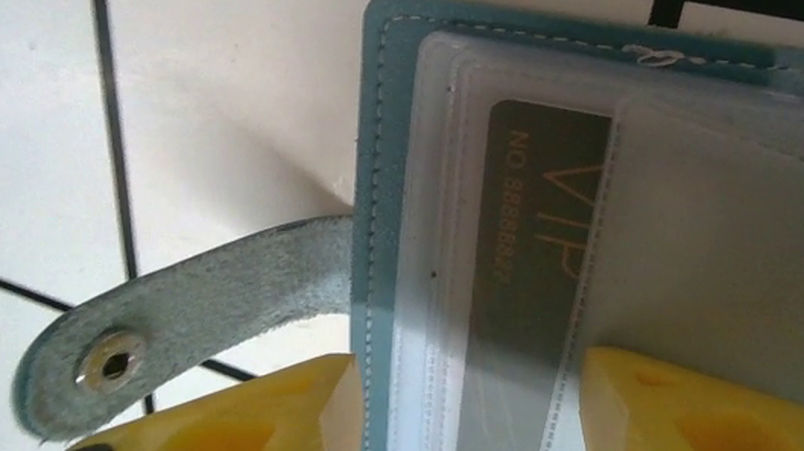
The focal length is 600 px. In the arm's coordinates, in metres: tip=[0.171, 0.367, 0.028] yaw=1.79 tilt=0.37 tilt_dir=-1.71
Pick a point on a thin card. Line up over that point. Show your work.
Thin card: at (544, 149)
Spot straight below the gripper: (487, 353)
Error right in the image ≈ 0.009 m
Error up in the image ≈ 0.038 m
Image right, in the arm's axes = (cos(yaw), sin(yaw)) = (cos(1.79), sin(1.79)) = (-0.217, 0.976)
Image up, in the arm's axes = (-sin(yaw), cos(yaw)) = (-0.976, -0.217)
Move = error right · image right + error up · image up = 0.009 · (-0.217, 0.976) + 0.038 · (-0.976, -0.217) = (-0.039, 0.001) m
New position = tip + move = (0.171, 0.367) + (-0.039, 0.001) = (0.132, 0.368) m
Length of the move = √((-0.039)² + 0.001²) = 0.039 m
Lined up to begin with (within 0.02 m)? 0.039 ≥ 0.02, so no
